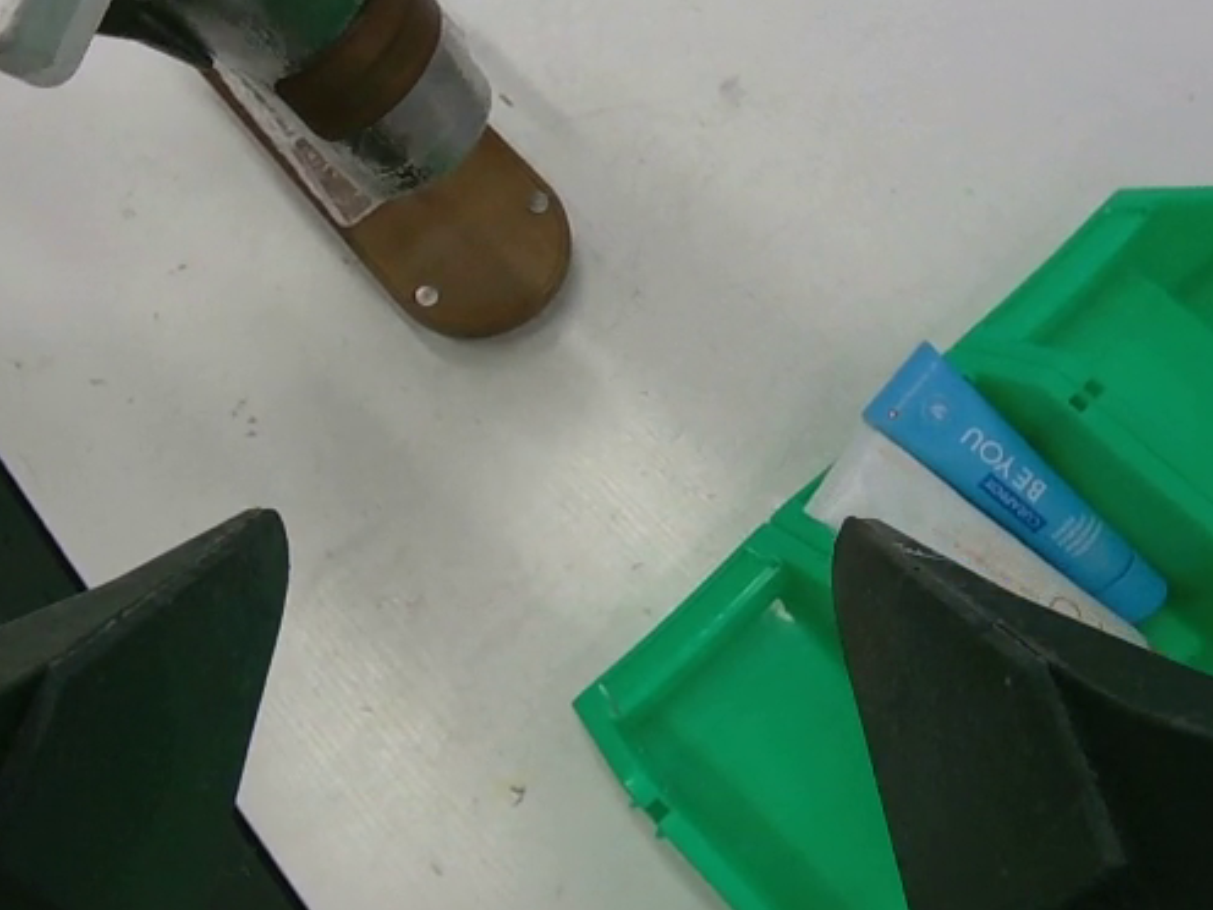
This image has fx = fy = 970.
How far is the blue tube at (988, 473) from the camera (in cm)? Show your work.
Physical size ≈ 14.6 cm
Edges: (894, 379), (1138, 623)
Size in the image = √((1138 − 894)² + (623 − 379)²) = 345 px
Depth = focal length × physical size ÷ size in the image = 970 × 14.6 ÷ 345 = 41.0 cm
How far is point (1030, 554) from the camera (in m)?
0.408
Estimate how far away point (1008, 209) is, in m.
0.502
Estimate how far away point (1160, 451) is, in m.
0.381
